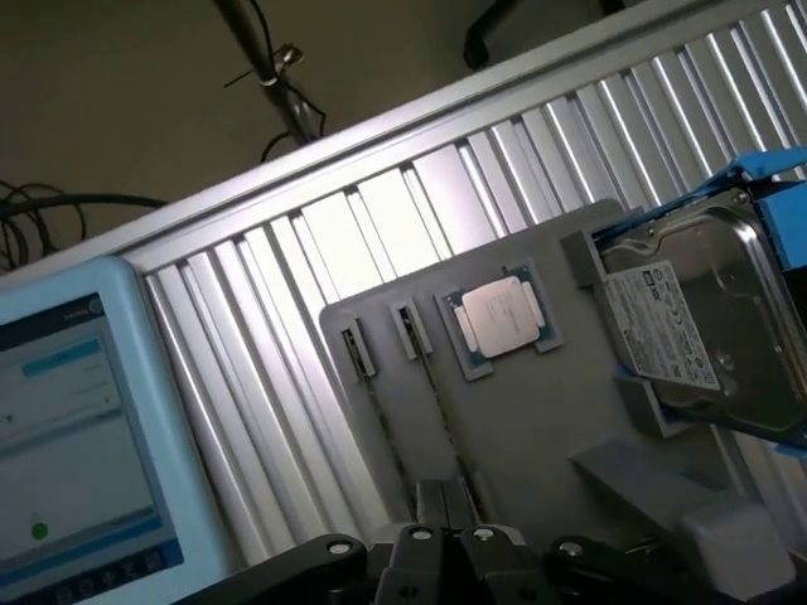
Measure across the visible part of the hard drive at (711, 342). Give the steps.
Physical size ≈ 10.1 cm
Endpoints: (664, 213), (743, 430)
Size in pixels = sqrt((743 - 664)^2 + (430 - 213)^2) = 231 px
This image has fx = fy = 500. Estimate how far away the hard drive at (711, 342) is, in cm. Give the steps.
Distance = focal length * physical size / size in pixels = 500 * 10.1 / 231 = 21.9 cm
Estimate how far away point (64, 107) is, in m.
1.23
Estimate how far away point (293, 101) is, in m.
0.57
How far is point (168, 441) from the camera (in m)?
0.28
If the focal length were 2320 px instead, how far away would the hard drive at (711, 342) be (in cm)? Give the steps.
Distance = focal length * physical size / size in pixels = 2320 * 10.1 / 231 = 101.4 cm
